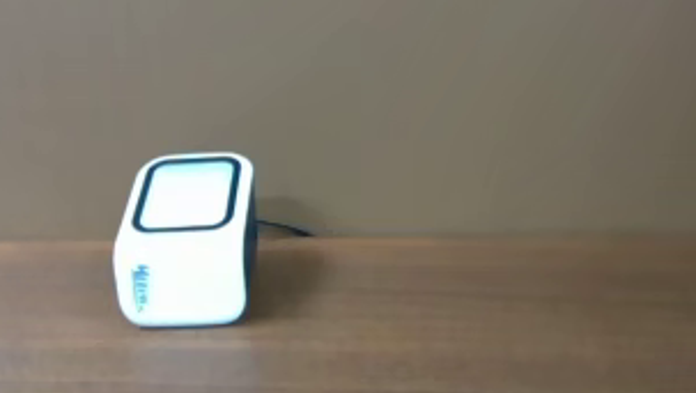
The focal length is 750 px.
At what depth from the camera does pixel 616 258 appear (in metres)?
0.566

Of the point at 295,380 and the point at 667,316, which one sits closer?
the point at 295,380

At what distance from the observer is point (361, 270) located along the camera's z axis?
573 mm

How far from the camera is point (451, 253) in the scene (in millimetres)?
589

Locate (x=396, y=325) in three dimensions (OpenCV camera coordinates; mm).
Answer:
(33, 87, 496)

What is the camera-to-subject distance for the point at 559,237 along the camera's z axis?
1.980 ft

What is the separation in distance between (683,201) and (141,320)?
43.0 centimetres

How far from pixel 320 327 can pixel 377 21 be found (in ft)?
0.774

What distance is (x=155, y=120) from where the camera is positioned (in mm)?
623

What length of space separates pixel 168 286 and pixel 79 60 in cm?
22.4

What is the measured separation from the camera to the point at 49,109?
2.064 feet

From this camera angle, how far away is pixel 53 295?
0.570 m

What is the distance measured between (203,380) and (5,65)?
0.337 metres

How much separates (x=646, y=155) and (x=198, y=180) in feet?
1.139

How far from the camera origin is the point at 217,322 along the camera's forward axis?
511 mm

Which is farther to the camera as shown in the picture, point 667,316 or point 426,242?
point 426,242

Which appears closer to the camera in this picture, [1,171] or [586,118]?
[586,118]

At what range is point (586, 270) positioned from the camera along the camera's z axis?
0.549 meters

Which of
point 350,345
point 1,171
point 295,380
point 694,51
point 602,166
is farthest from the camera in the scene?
point 1,171

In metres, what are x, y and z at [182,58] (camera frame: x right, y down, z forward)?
(-0.130, -0.108, 0.601)

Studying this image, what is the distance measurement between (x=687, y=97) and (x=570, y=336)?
0.225 metres

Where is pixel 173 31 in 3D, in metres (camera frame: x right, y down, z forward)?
(-0.136, -0.128, 0.595)

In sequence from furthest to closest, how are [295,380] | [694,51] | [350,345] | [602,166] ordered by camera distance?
[602,166] > [694,51] > [350,345] > [295,380]
